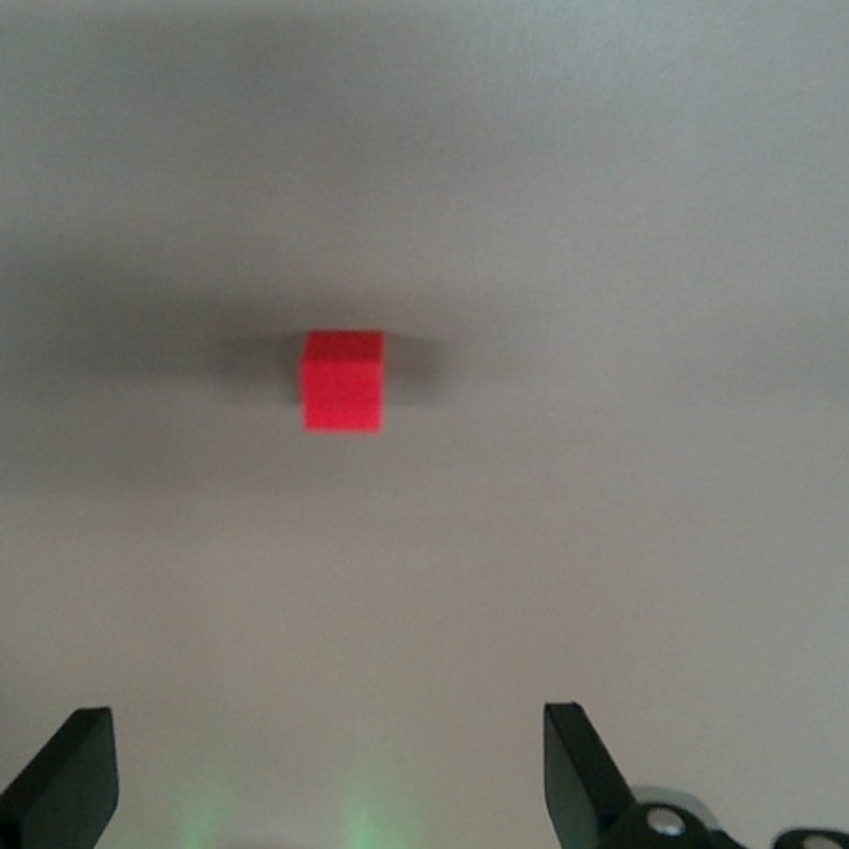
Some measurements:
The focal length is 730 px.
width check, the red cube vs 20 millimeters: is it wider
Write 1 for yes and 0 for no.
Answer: 1
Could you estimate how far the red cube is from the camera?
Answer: Close to 313 millimeters.
